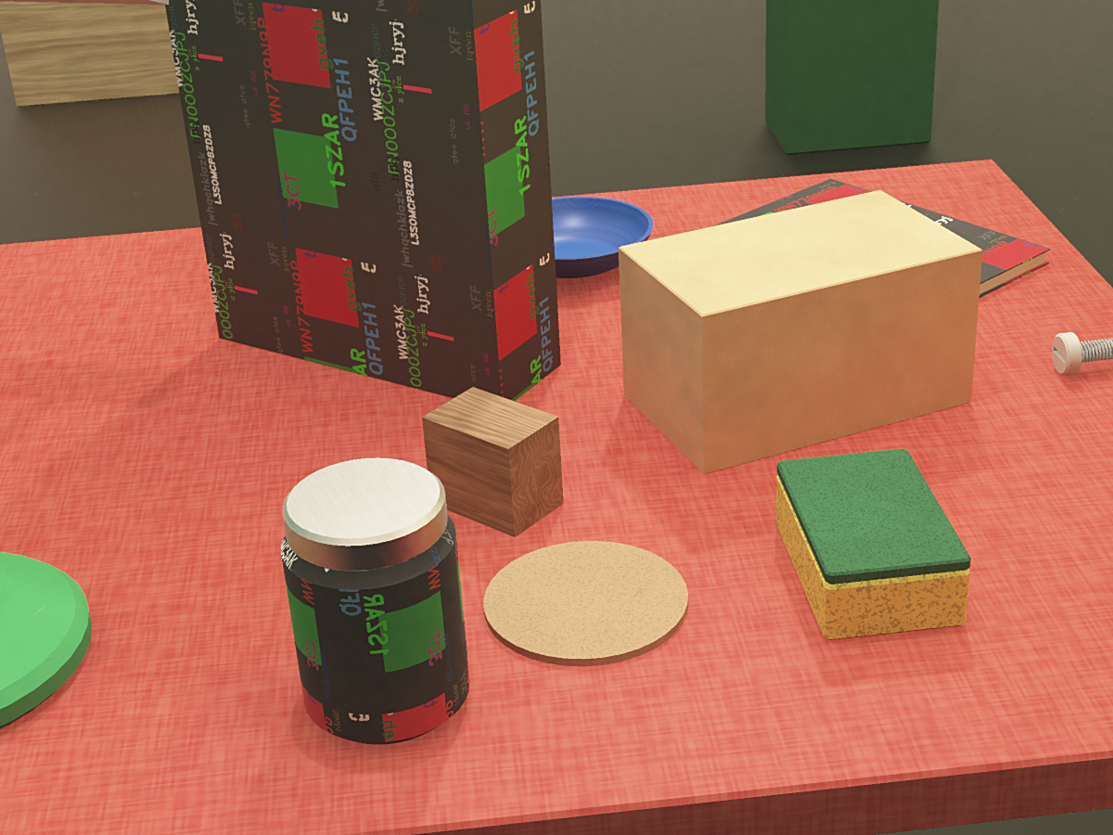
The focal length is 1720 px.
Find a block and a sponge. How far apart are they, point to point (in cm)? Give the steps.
Block: at (495, 459), depth ~ 81.0 cm
Sponge: at (871, 545), depth ~ 73.9 cm
Difference in the image plane ~ 16.8 cm
Depth difference = 81.0 - 73.9 = 7.1 cm
Straight-line distance = sqrt(difference in the image plane**2 + depth difference**2) = sqrt(16.8**2 + 7.1**2) = 18.2 cm
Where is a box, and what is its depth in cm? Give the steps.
Pixel: (798, 327)
Opposite edges: (623, 368), (979, 291)
Size in pixels = sqrt((979 - 623)**2 + (368 - 291)**2) = 364 px
Physical size ~ 19.0 cm
Distance = focal length * physical size / size in pixels = 1720 * 19.0 / 364 = 89.8 cm
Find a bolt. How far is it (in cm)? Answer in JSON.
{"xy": [1078, 353], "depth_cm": 92.6}
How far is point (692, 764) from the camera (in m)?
0.675
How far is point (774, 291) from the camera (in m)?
0.842
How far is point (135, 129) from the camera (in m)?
3.598
